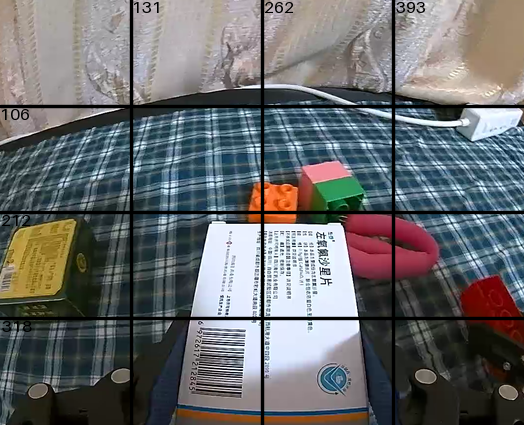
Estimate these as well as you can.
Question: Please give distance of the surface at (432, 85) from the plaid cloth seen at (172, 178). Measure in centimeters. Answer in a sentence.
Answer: The distance from the surface at (432, 85) to the plaid cloth seen at (172, 178) is 36.3 cm.

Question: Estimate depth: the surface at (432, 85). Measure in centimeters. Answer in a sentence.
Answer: The picture puts the surface at (432, 85) at a depth of 35.1 cm.

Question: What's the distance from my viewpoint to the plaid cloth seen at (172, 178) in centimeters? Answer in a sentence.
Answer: Relative to the camera, the plaid cloth seen at (172, 178) sits at a depth of 25.2 cm.

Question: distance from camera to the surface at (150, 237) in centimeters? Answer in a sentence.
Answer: Seen from the camera, the surface at (150, 237) lies at a depth of 20.8 cm.

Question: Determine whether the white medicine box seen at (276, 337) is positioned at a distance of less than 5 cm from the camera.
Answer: no

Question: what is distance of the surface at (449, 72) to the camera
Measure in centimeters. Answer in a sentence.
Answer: Along the camera's viewing axis, the surface at (449, 72) is 34.7 cm out.

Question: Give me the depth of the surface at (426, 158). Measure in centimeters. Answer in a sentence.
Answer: The range from the camera to the surface at (426, 158) is 28.9 cm.

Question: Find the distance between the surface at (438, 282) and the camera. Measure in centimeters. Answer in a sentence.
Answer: The distance from the camera to the surface at (438, 282) is 18.2 cm.

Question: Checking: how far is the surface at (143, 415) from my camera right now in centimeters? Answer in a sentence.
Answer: Relative to the camera, the surface at (143, 415) sits at a depth of 6.0 cm.

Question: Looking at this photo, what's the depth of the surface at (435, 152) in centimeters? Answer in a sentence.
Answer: Relative to the camera, the surface at (435, 152) sits at a depth of 30.1 cm.

